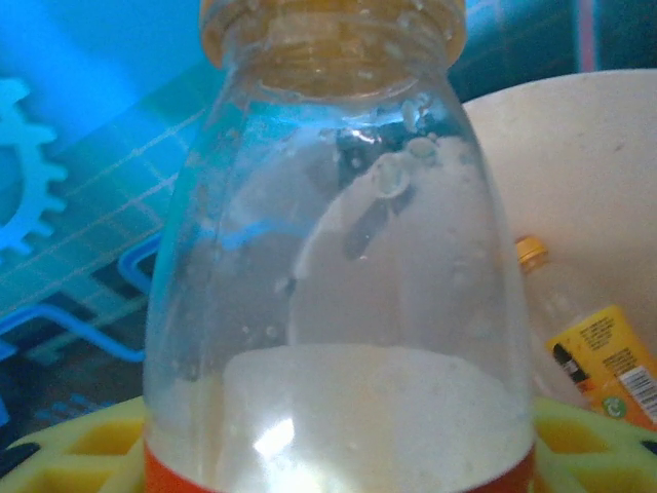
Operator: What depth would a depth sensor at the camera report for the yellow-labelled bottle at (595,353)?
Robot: 11.9 inches
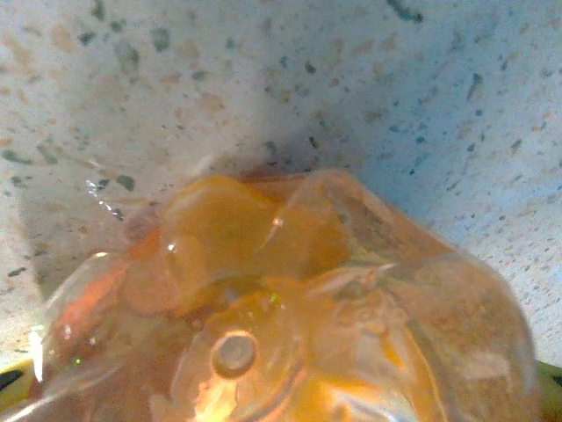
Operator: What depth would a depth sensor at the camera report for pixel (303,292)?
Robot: 2.4 inches
